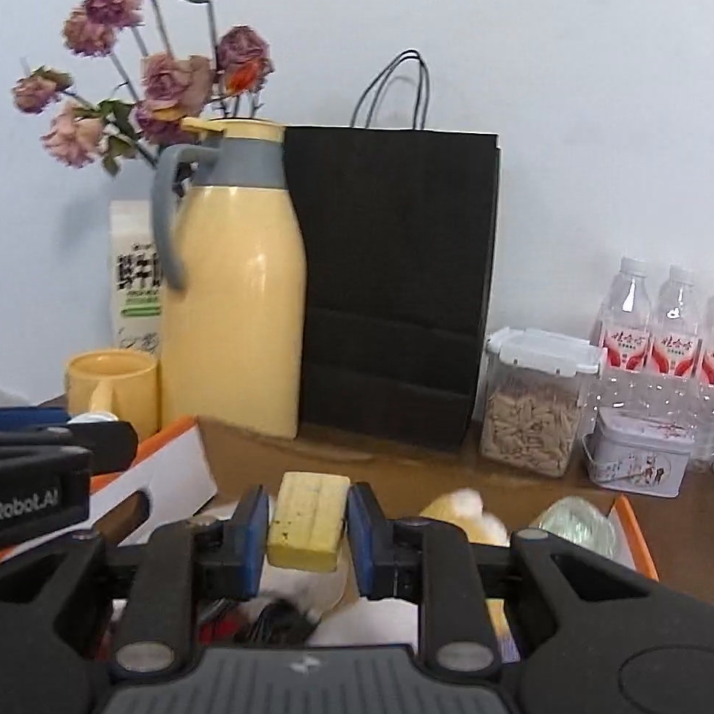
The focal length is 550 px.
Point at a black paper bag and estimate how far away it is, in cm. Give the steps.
Position in the image: (398, 211)
Opposite edges: (376, 435), (393, 130)
Span in pixels = √((393 − 376)² + (435 − 130)²) = 305 px
Real span ≈ 32.6 cm
Depth = focal length × real span ÷ span in pixels = 550 × 32.6 ÷ 305 = 58.8 cm
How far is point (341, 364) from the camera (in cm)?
59.5
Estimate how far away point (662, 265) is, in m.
0.527
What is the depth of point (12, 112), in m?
0.844
